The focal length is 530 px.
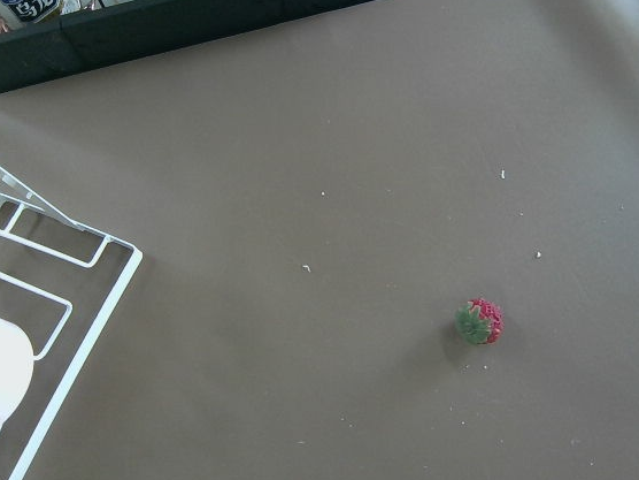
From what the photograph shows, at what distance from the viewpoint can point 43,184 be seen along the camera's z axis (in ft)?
1.469

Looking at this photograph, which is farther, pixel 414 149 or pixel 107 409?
pixel 414 149

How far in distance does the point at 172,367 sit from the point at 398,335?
6.47 inches

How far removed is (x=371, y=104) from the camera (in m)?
0.458

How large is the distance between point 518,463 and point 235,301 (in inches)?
8.98

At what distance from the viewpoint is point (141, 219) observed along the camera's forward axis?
0.432 m

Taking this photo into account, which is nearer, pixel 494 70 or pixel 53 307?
pixel 53 307

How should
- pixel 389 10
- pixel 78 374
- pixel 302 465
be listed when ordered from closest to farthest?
pixel 302 465, pixel 78 374, pixel 389 10

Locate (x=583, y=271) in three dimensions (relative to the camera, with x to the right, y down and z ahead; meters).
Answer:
(0.200, 0.024, 0.399)

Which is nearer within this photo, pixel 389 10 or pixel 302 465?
pixel 302 465

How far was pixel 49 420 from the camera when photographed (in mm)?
380

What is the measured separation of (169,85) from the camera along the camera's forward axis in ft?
1.558

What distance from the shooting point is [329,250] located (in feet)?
1.362

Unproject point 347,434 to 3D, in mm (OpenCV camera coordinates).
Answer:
(19, 133, 369)

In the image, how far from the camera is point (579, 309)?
389 mm

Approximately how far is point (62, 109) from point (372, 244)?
295 mm

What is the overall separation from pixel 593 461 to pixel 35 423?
38.4cm

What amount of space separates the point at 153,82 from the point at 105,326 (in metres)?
0.216

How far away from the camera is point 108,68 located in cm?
48.5

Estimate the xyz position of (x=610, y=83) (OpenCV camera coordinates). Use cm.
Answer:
(25.4, -13.6, 45.4)

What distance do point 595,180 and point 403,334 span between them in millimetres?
202

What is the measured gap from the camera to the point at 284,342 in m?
0.393

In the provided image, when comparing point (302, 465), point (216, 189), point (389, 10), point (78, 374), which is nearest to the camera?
point (302, 465)
